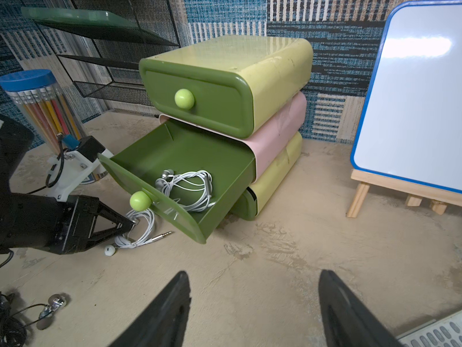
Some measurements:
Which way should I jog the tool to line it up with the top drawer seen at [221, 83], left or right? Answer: From what I can see, left.
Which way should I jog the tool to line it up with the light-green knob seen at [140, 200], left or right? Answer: From what I can see, left.
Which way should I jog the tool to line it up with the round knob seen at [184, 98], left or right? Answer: From what I can see, left.
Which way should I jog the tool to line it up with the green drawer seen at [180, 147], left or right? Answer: From what I can see, left.
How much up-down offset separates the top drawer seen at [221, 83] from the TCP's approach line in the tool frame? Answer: Target offset 7.3 centimetres up.
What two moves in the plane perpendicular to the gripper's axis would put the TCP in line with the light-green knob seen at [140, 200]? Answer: Move the gripper 14.3 centimetres left and 4.8 centimetres down.
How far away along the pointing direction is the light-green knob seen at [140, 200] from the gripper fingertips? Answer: About 13.5 centimetres.
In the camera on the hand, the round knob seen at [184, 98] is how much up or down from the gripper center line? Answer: It's 5.5 centimetres up.
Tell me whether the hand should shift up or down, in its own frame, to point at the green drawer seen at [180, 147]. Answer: In gripper coordinates, pointing straight at the green drawer seen at [180, 147] requires the gripper to move down.
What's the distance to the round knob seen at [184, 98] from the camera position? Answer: It's 24.9 centimetres away.
